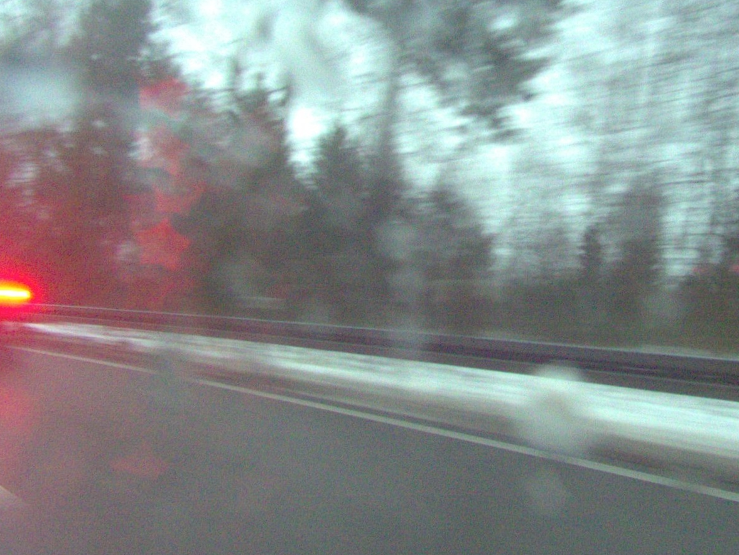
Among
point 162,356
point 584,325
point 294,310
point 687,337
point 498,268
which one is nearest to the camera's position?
point 687,337

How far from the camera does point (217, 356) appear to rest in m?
10.5

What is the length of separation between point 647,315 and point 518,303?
236 centimetres

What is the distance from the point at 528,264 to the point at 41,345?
8.66m

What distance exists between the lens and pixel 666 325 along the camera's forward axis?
27.0 ft

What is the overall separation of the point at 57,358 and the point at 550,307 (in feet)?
23.6

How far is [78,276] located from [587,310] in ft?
62.2

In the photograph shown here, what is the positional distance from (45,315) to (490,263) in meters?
6.96

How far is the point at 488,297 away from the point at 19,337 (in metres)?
6.71

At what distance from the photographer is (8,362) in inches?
343

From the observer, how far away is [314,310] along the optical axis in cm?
1317

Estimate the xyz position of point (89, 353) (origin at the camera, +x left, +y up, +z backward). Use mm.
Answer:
(4858, -1289, -11775)

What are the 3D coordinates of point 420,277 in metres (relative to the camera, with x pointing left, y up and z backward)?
(-0.96, 0.01, -11.60)

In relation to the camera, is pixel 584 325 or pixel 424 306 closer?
pixel 584 325

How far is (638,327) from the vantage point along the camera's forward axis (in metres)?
8.50

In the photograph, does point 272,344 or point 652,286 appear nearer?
point 272,344

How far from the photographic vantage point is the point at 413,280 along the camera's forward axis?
1164 cm

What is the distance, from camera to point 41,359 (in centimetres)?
902

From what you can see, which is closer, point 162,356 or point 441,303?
point 162,356

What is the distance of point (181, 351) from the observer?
12.0 meters

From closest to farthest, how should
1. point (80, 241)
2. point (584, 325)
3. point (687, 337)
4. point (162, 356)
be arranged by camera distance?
point (687, 337) < point (584, 325) < point (162, 356) < point (80, 241)

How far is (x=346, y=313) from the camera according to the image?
1262 centimetres

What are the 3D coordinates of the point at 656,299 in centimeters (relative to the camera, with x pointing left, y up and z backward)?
(-416, -32, -867)
